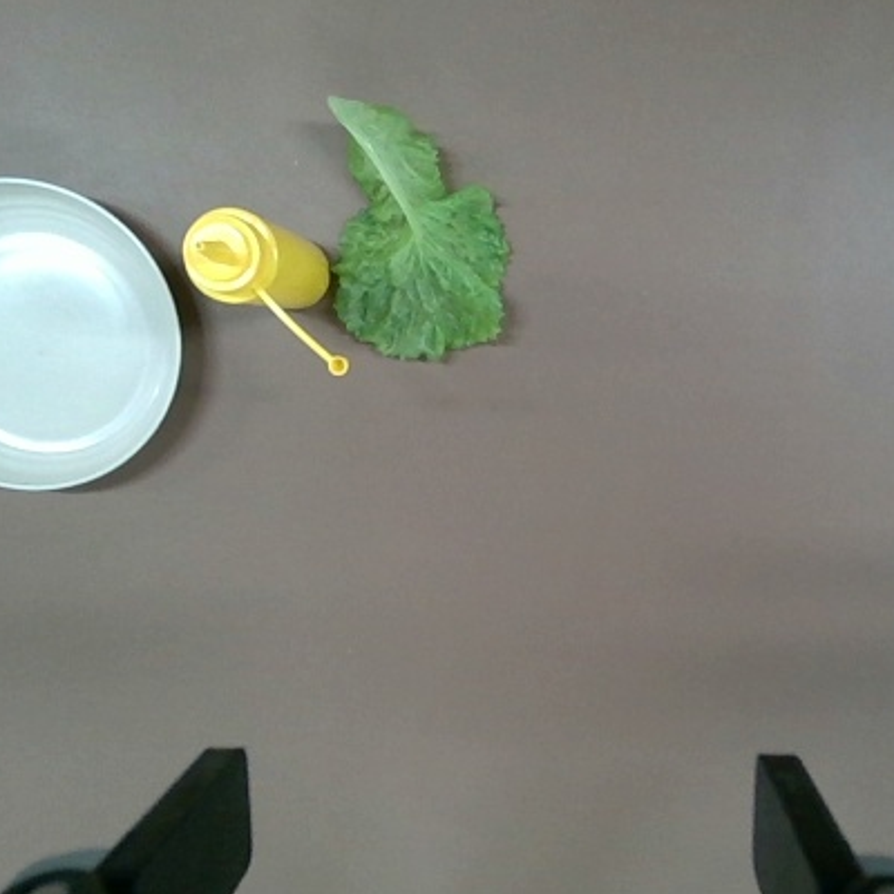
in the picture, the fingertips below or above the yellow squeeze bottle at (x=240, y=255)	Below
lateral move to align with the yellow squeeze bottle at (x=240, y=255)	Left: 14.9 cm
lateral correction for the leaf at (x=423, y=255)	Left: 7.8 cm
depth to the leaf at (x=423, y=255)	56.0 cm
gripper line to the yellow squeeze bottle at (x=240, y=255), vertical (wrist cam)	Up: 12.9 cm
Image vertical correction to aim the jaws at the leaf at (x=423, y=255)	Up
